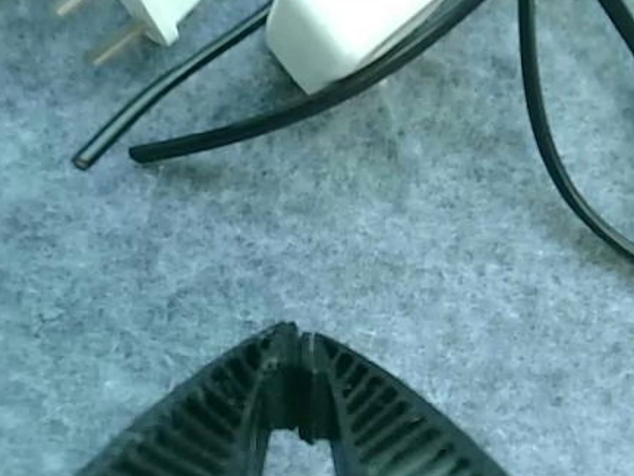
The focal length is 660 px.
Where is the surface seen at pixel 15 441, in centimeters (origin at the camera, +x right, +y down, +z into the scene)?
(-6.2, 4.2, 14.2)

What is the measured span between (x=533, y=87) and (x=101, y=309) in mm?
106

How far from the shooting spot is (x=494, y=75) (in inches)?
6.16

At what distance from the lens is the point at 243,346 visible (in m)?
0.118

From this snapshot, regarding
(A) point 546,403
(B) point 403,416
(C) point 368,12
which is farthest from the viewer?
(A) point 546,403

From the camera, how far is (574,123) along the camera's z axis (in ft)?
0.514

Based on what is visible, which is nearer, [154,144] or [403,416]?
[403,416]

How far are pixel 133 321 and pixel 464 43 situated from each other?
10.0cm

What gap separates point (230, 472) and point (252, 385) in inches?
0.76

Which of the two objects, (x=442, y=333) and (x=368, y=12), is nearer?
(x=368, y=12)

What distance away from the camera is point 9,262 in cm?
14.7

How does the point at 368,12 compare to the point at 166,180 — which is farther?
the point at 166,180

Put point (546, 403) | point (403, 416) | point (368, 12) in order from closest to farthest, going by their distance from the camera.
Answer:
point (403, 416) → point (368, 12) → point (546, 403)

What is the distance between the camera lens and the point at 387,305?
0.148m

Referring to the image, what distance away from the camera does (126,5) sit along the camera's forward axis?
149 millimetres

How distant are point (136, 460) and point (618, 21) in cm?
14.1

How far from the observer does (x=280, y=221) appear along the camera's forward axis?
0.150 meters

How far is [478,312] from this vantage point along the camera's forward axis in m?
0.148

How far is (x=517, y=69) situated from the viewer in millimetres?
157

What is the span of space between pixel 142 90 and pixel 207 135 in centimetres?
1.6

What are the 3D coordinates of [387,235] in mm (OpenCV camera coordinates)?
(16, -1, 150)

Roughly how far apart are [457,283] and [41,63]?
106 millimetres

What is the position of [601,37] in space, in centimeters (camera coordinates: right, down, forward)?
(7.1, -5.0, 16.0)
